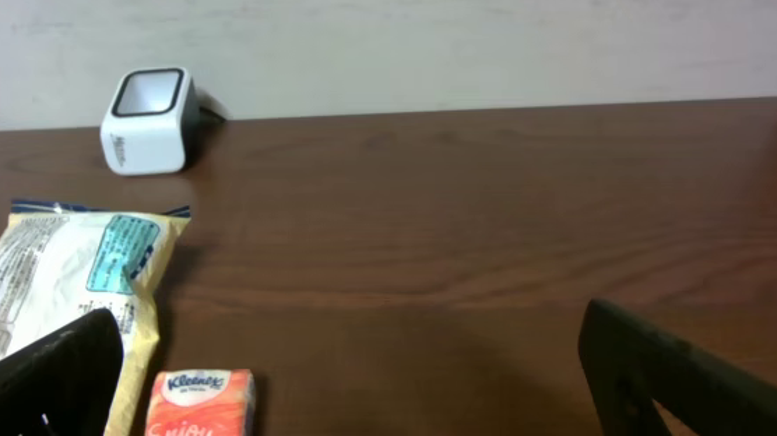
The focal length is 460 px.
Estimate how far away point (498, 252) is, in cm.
36.0
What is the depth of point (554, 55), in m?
0.562
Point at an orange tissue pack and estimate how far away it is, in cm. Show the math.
Pixel: (200, 398)
Opposite edges: (150, 402), (253, 402)
Span in the image = 253 - 150 = 103 px
Physical span ~ 5.2 cm
Distance from the camera = focal length * physical span / span in the image = 460 * 5.2 / 103 = 23.2 cm
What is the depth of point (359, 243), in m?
0.380
